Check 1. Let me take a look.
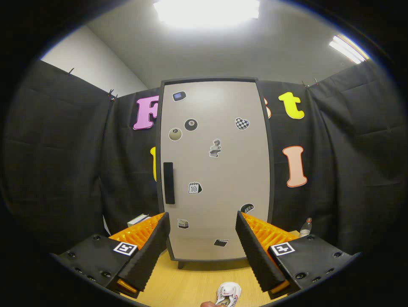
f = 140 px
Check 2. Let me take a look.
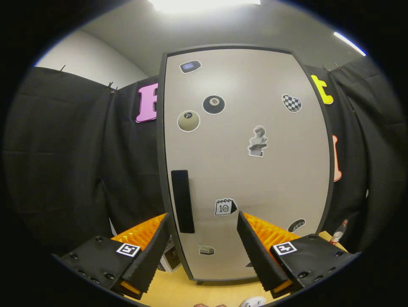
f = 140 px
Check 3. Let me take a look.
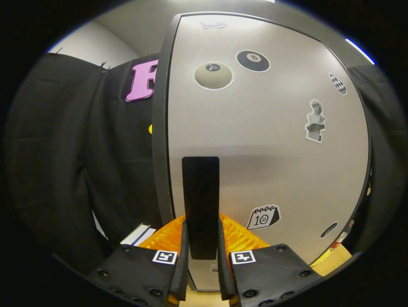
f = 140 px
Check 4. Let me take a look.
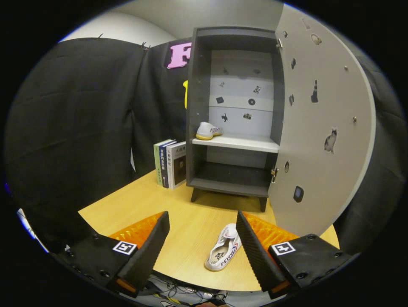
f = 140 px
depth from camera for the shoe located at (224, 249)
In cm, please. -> 30.1 cm
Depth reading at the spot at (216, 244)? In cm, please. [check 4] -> 31.2 cm
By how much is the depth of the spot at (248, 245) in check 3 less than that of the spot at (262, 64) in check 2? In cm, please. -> 17.2 cm
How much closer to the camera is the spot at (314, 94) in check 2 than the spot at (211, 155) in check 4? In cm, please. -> 56.8 cm
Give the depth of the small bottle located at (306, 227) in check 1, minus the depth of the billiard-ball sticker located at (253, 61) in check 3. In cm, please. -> 35.5 cm
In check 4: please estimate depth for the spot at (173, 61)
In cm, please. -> 73.4 cm
